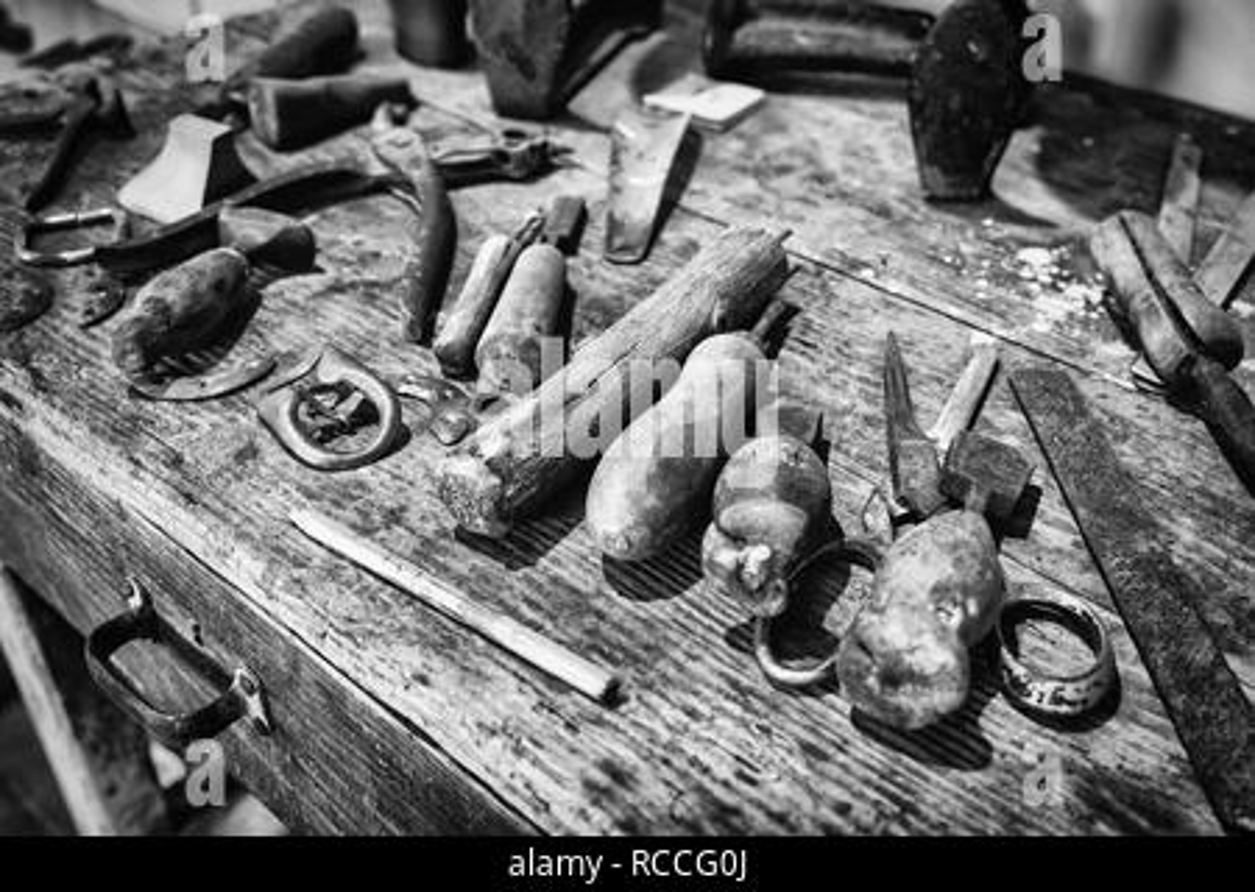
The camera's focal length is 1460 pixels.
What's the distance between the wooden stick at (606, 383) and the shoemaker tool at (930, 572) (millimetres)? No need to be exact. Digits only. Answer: 171
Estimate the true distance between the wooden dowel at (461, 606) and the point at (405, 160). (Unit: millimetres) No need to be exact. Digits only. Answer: 349
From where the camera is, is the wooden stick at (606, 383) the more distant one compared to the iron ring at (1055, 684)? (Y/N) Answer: Y
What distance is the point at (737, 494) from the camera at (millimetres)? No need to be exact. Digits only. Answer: 564
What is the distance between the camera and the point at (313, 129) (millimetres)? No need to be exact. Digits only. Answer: 897
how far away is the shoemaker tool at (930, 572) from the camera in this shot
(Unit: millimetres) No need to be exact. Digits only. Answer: 529
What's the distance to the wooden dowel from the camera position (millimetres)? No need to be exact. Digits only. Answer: 578
